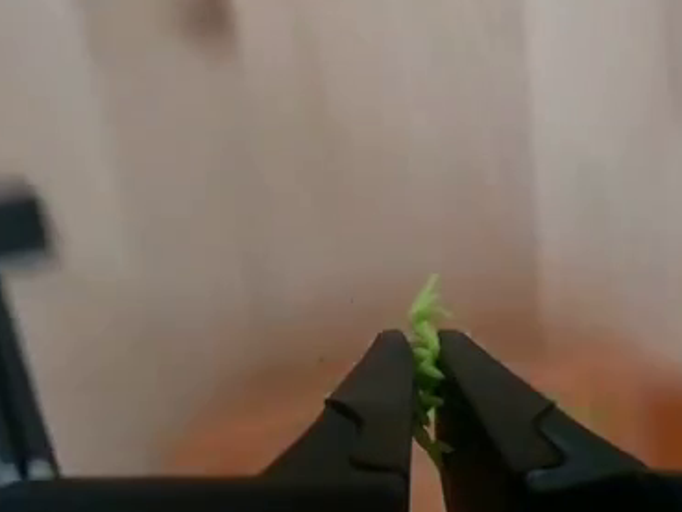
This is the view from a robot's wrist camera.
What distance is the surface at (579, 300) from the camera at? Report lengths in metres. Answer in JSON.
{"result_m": 0.237}
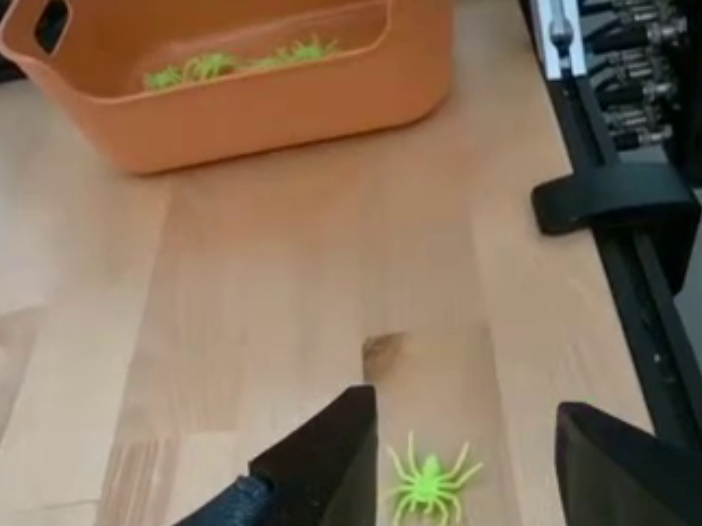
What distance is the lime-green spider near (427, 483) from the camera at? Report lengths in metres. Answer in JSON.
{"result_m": 0.213}
